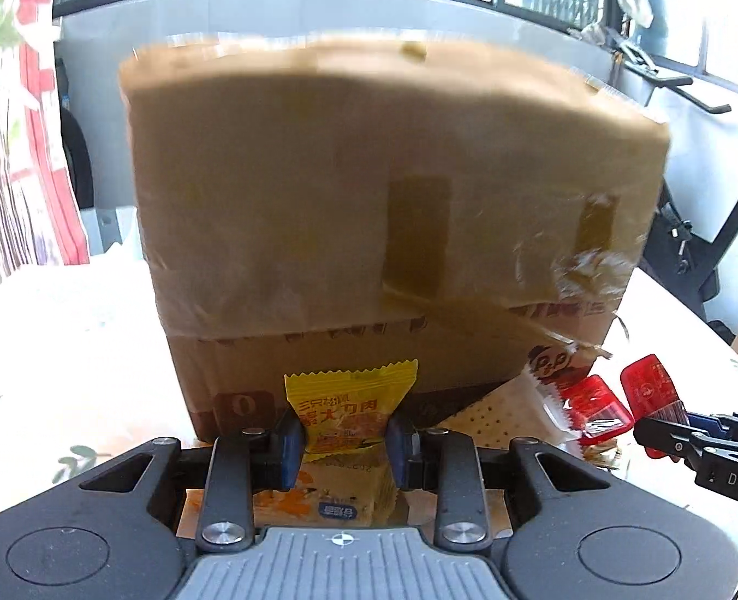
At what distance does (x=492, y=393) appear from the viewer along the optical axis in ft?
0.74

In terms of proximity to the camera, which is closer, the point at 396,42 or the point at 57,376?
the point at 396,42

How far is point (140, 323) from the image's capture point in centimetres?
33.2

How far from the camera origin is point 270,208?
0.519 ft

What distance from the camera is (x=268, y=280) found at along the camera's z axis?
0.17 m

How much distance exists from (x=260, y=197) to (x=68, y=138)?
47.29 inches

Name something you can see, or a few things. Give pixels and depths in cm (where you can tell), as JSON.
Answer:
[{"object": "taped cardboard box", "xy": [379, 231], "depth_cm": 17.4}, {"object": "yellow snack packet", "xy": [346, 411]}]

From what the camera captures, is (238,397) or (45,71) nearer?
(238,397)

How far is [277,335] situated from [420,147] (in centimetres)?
10.9

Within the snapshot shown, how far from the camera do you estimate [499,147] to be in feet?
0.54

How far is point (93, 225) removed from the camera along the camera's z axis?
93.8 cm

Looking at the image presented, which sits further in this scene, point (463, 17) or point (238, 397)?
point (463, 17)

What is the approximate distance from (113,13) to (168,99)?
4.442ft

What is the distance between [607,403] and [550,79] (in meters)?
0.22

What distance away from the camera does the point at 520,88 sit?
148mm

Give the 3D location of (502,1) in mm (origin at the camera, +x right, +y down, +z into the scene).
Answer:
(583, -1261, 1319)

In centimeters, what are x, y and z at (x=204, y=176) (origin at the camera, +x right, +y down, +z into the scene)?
(-6.3, -4.9, 14.5)

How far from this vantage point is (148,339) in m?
0.31
